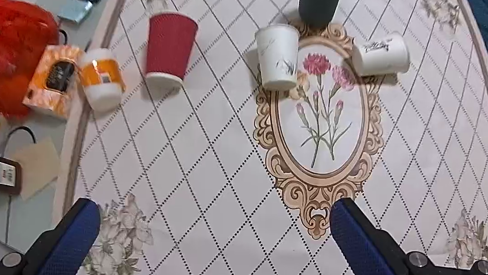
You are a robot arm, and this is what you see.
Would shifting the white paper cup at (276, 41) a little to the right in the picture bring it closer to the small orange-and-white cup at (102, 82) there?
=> no
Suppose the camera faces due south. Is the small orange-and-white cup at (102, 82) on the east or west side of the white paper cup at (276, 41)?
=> east
